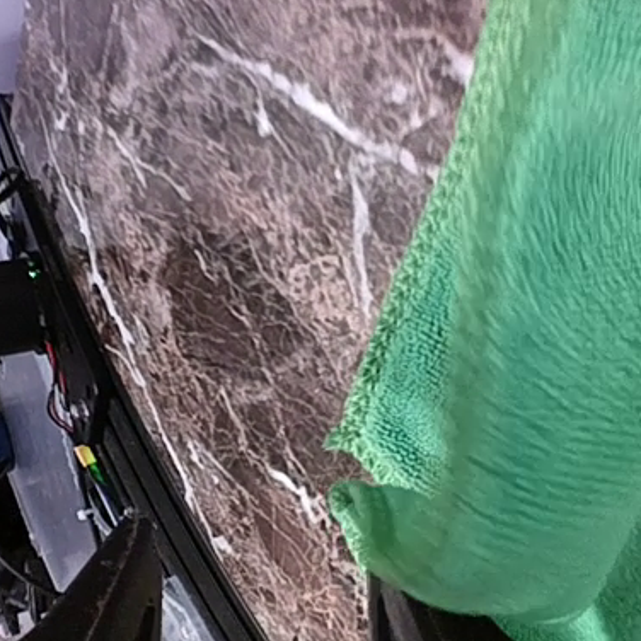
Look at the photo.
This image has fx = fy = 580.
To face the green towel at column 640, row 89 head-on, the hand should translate 57 mm to the right and 76 mm up.
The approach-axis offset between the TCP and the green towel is 15 mm.
